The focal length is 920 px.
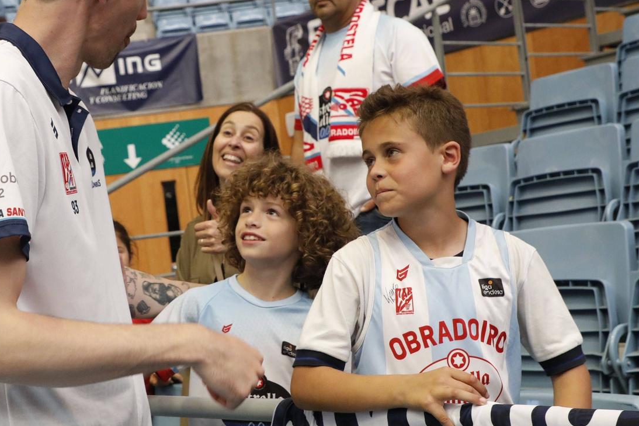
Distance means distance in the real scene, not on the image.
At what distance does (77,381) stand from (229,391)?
0.60 ft

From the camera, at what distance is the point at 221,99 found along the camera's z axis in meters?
9.53

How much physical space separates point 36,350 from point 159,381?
64.6 inches

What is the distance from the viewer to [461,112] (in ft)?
5.98

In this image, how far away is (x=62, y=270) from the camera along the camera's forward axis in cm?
111

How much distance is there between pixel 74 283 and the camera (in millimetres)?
1120

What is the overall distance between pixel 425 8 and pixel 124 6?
424 cm

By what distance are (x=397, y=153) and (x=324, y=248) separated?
378 mm

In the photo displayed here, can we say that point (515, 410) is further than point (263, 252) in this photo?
No

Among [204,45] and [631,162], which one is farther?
[204,45]

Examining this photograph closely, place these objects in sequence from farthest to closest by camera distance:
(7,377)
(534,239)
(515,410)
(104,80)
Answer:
(104,80) → (534,239) → (515,410) → (7,377)

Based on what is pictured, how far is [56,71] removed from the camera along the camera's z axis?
1.16 m

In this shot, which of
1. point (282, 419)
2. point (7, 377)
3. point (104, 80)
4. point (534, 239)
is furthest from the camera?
point (104, 80)

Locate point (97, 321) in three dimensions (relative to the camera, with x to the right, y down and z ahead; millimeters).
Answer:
(-284, 139, 1153)

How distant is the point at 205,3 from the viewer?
31.0 feet

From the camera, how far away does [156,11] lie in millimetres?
10002

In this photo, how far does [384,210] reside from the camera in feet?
5.56

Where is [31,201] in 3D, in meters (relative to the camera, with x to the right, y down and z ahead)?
(-0.34, -0.01, 1.05)

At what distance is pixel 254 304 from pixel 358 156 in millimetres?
860

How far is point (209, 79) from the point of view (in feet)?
31.2

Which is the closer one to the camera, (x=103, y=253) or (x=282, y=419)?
(x=103, y=253)

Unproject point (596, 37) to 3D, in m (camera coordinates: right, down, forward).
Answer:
(1.80, -1.16, 6.26)

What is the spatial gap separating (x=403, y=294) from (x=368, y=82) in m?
1.27
